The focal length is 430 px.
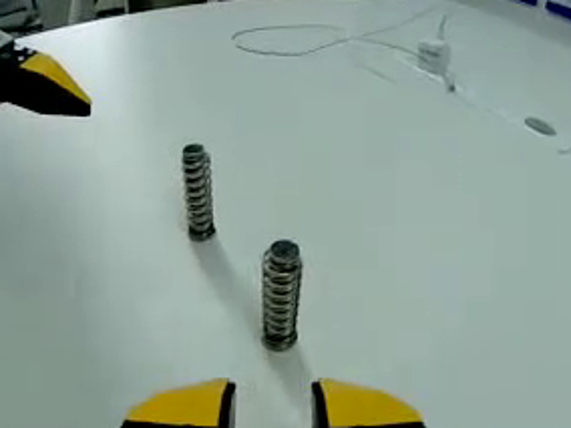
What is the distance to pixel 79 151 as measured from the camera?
0.319m

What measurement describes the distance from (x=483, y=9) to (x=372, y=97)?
2259mm

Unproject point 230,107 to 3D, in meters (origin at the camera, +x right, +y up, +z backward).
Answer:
(-0.052, 0.100, -0.390)

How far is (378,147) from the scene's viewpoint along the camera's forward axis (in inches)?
13.32

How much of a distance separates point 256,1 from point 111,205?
0.725 m

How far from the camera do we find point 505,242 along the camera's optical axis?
251 mm

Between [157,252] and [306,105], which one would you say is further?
[306,105]

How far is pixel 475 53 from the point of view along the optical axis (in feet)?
1.974

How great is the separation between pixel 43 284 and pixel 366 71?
42.3 centimetres

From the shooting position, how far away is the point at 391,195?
28.7 cm

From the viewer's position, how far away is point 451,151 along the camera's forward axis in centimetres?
34.1

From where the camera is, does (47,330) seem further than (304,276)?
No

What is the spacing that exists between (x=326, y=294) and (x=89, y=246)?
14.1cm

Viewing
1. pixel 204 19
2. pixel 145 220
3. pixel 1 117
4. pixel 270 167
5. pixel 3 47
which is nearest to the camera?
pixel 3 47

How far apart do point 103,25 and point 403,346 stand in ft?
2.422

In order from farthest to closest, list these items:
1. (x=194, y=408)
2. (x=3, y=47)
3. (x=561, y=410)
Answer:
(x=3, y=47)
(x=561, y=410)
(x=194, y=408)

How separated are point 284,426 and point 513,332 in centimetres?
12.8

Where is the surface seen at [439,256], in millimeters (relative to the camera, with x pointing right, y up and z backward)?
(91, -26, -240)

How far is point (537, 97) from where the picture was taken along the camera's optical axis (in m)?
0.469

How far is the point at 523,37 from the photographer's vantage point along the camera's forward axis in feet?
2.567

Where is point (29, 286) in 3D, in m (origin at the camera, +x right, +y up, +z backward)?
(-0.143, -0.043, -0.205)

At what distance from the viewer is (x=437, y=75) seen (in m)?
0.482

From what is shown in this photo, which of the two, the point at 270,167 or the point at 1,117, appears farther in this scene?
the point at 1,117
